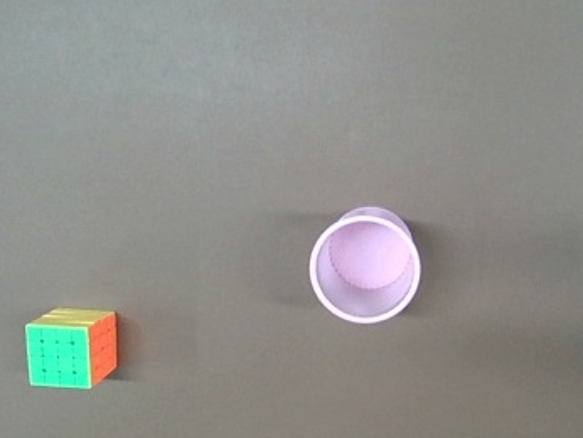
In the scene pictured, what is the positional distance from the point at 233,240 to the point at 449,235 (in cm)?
20.8

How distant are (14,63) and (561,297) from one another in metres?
0.564

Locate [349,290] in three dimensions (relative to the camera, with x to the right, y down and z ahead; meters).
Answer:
(0.055, 0.067, 0.602)

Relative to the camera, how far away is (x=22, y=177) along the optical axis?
0.675 m

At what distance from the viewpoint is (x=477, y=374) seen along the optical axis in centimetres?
62.0

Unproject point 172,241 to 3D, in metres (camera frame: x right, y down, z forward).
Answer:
(-0.114, 0.023, 0.657)

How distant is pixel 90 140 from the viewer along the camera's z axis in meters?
0.658

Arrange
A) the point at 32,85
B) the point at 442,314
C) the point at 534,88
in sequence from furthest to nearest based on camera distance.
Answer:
the point at 32,85, the point at 442,314, the point at 534,88

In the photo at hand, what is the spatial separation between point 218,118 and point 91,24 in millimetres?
143

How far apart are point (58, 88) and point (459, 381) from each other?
47.7cm

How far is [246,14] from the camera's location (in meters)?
0.618

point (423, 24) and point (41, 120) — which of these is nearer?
point (423, 24)

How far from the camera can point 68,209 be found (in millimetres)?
671

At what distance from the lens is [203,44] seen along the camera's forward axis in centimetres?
62.9

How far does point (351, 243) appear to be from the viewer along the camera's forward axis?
616 millimetres

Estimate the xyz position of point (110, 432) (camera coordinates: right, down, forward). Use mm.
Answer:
(-188, 224, 694)

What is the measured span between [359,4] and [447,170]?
0.169 meters

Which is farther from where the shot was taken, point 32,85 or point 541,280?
point 32,85

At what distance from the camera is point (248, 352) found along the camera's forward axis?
65.8 cm

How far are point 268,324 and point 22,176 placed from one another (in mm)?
278

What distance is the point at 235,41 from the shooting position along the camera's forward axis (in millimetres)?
623

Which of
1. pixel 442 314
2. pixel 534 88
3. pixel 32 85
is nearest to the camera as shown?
pixel 534 88
